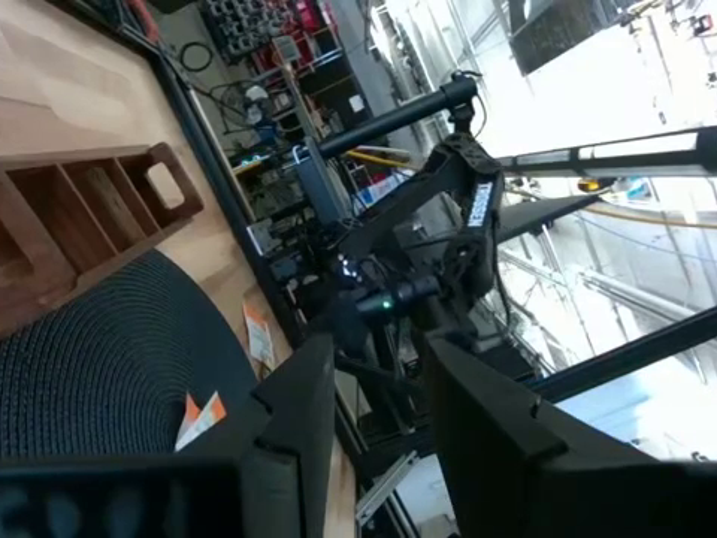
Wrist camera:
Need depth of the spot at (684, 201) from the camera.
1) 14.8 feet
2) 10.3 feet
2
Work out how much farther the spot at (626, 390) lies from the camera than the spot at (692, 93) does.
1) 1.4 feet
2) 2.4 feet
2
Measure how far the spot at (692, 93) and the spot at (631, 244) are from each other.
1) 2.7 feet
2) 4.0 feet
2
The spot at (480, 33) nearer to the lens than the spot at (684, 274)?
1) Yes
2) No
2
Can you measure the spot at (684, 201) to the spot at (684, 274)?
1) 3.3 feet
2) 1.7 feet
2
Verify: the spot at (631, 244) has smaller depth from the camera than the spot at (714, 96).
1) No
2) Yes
1
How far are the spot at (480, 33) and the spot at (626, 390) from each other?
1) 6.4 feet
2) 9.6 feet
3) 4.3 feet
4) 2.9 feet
2
